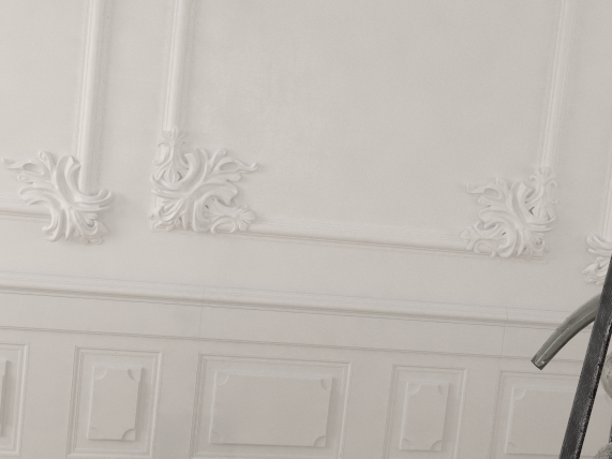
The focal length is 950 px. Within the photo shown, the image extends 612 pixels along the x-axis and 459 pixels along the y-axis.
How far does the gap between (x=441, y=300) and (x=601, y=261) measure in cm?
66

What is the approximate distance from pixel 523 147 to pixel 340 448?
135 centimetres

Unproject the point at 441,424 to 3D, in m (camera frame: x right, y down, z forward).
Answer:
(0.52, 0.75, 3.65)

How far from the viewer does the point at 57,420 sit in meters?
3.43

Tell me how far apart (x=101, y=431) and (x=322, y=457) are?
82cm

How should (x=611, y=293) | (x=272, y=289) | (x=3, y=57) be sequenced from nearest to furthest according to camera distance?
(x=611, y=293) → (x=3, y=57) → (x=272, y=289)

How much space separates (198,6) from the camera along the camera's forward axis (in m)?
3.34

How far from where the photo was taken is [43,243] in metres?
3.36

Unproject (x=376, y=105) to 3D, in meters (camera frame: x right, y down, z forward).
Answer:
(0.26, -0.46, 3.48)

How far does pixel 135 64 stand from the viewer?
334 cm

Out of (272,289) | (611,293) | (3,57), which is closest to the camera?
(611,293)

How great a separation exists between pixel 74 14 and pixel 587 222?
2062 millimetres

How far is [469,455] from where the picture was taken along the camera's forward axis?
12.1ft

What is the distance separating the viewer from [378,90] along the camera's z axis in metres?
3.48

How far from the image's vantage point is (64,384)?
342cm

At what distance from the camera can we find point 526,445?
147 inches

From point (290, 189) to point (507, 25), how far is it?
1.03 meters

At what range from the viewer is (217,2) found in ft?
11.0

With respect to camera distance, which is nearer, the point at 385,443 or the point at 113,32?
the point at 113,32

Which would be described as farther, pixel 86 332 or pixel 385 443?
pixel 385 443

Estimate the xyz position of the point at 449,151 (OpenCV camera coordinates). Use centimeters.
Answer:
(54, -29, 355)

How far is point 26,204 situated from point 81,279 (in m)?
0.32
